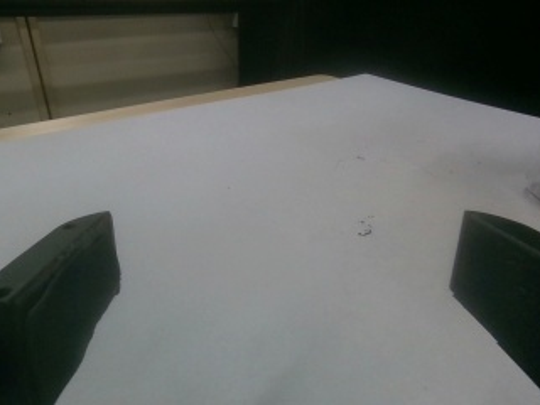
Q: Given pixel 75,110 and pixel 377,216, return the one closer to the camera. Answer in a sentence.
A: Pixel 377,216 is closest.
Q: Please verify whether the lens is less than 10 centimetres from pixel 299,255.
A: no
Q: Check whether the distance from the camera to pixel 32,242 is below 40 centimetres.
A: yes
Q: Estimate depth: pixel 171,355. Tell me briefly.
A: Roughly 17.2 centimetres.
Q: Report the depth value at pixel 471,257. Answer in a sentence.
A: That's 8.9 centimetres.
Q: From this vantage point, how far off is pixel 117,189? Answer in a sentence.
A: The camera is 29.2 centimetres from pixel 117,189.
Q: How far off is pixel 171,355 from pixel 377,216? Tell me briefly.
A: approx 18.7 centimetres
